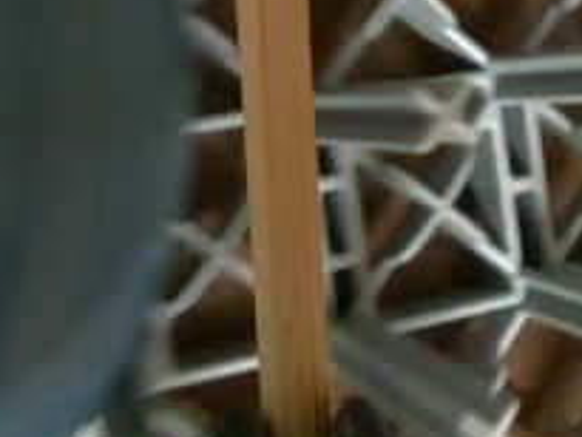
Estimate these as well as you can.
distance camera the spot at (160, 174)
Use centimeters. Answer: About 13.5 centimeters
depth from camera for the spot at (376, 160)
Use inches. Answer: About 8.4 inches
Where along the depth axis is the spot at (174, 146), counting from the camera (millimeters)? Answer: About 138 millimeters
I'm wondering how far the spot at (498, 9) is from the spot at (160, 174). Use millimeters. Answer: About 123 millimeters
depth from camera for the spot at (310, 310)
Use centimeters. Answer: About 9.2 centimeters
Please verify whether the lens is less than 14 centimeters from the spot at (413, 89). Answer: No
